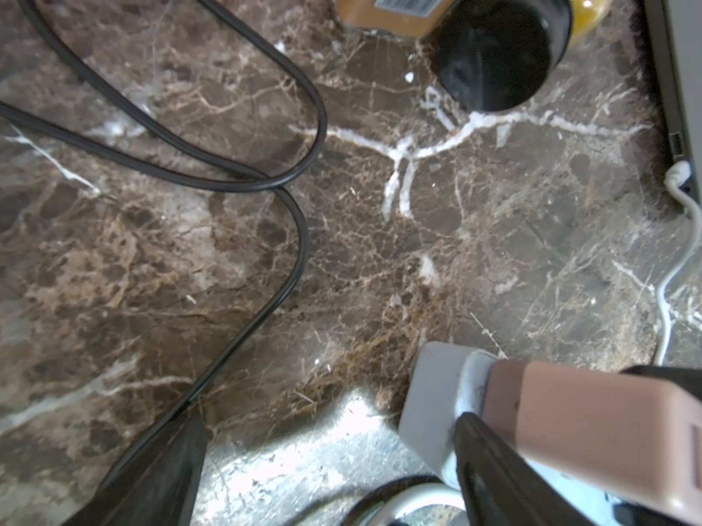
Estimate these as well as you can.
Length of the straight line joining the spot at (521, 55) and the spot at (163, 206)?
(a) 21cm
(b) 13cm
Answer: b
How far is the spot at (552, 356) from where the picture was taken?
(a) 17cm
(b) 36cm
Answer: a
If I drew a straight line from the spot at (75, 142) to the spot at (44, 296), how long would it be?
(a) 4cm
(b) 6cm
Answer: a
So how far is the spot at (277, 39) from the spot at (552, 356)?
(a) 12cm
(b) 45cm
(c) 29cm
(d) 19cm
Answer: d
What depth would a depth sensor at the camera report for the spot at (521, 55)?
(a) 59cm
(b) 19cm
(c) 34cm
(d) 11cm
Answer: d
